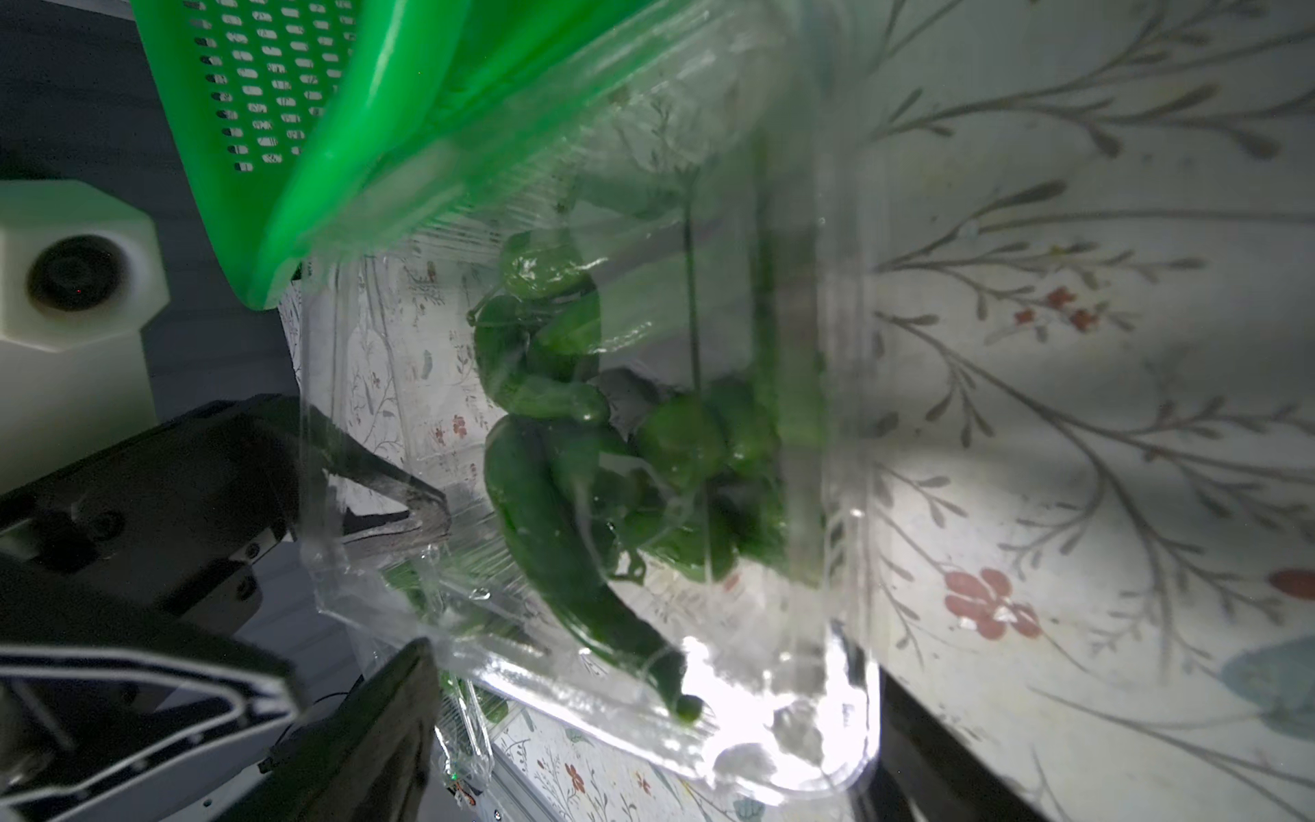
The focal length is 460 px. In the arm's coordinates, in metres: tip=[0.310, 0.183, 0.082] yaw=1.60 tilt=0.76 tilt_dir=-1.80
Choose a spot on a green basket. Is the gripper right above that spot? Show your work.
Green basket: pixel (303, 90)
Where the gripper would land: (799, 521)
Gap right in the picture ≈ -0.248 m
Gap up in the picture ≈ 0.150 m
Picture right, in the arm's axes = (cos(yaw), sin(yaw)) = (cos(1.60), sin(1.60)) = (-0.029, 1.000)
Picture up, in the arm's axes = (-sin(yaw), cos(yaw)) = (-1.000, -0.029)
Move = gap right × picture right + gap up × picture up = -0.248 × (-0.029, 1.000) + 0.150 × (-1.000, -0.029) = (-0.143, -0.252) m
New position = tip + move = (0.310, 0.183) + (-0.143, -0.252) = (0.167, -0.069) m
Length of the move = √((-0.143)² + (-0.252)²) = 0.290 m
Lined up (within 0.02 m)? 0.290 ≥ 0.02, so no
